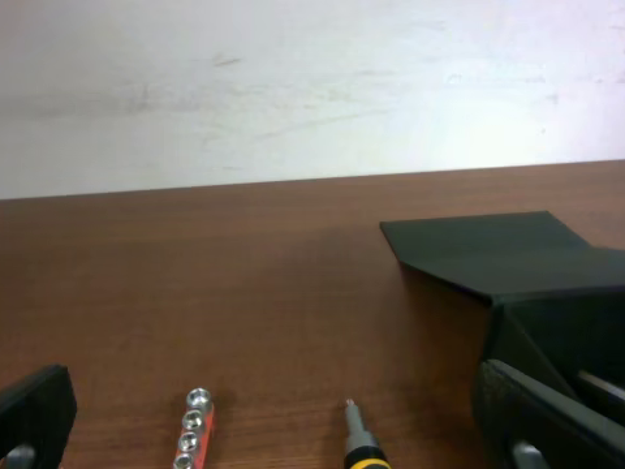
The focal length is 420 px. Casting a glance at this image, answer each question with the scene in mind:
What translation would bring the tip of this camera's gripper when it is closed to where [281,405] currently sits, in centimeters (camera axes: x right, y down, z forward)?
(-1.2, 8.5, 19.7)

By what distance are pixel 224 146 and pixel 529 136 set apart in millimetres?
446

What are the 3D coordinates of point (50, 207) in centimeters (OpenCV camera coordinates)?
(-36.7, -3.7, 56.0)

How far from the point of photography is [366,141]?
62.0 cm

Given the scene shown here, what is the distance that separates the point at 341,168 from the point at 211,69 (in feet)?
0.76

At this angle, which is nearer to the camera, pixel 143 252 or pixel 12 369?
pixel 12 369

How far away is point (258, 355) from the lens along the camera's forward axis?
0.33 m

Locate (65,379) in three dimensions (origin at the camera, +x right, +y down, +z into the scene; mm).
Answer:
(-55, 32, 89)

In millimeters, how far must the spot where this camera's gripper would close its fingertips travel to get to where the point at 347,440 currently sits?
183

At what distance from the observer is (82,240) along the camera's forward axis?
0.48 meters

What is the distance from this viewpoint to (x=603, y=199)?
0.56 metres

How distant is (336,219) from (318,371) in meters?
0.24

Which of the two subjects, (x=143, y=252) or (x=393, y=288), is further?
(x=143, y=252)

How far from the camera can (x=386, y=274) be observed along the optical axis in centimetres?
42.7

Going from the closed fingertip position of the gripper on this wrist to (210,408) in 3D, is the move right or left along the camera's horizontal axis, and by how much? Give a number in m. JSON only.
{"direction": "left", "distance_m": 0.058}

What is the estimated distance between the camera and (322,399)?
11.67 inches

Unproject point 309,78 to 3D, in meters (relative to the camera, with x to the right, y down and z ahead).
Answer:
(-0.005, -0.208, 0.566)

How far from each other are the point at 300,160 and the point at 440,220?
220mm

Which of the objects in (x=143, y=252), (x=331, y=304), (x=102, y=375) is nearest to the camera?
(x=102, y=375)

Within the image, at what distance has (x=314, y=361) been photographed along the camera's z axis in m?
0.33

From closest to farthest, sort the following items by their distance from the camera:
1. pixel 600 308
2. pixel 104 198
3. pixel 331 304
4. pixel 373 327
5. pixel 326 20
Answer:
pixel 600 308
pixel 373 327
pixel 331 304
pixel 326 20
pixel 104 198

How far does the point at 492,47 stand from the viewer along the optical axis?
57.7 cm

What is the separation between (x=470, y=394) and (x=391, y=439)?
0.230 ft

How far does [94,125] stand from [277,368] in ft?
1.44

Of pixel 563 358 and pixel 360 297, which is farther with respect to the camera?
pixel 360 297

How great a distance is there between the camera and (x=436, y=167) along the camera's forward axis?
65.4 centimetres

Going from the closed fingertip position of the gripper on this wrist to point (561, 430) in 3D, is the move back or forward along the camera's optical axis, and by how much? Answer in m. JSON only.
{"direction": "back", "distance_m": 0.024}
